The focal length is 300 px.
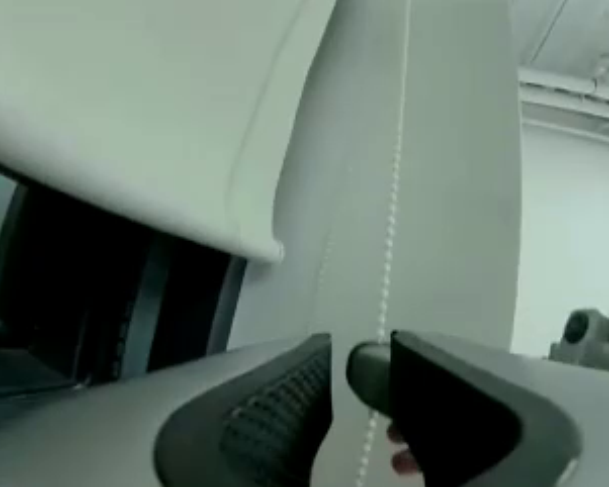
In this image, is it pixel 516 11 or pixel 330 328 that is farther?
pixel 516 11

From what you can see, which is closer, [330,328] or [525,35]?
[330,328]

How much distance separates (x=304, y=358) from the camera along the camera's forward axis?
0.335 feet

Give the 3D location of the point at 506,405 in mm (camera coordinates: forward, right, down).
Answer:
(57, 43, 38)

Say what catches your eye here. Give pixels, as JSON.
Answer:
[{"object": "chain", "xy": [395, 178]}]

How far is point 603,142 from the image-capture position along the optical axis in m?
1.544

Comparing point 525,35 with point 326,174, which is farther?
point 525,35

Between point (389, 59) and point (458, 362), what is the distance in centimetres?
30.7

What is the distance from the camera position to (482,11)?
0.258m

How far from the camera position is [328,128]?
0.280 metres

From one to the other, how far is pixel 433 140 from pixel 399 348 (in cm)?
21.6

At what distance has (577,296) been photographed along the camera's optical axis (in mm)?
1514

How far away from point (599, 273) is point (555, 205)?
57.6 cm

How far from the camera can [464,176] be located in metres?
0.238

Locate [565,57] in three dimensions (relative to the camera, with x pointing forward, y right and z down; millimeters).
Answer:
(1333, 1738, -1218)

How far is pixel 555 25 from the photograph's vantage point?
1.153 meters

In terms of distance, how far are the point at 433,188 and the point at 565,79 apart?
74.08 inches

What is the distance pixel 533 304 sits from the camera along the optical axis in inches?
62.71
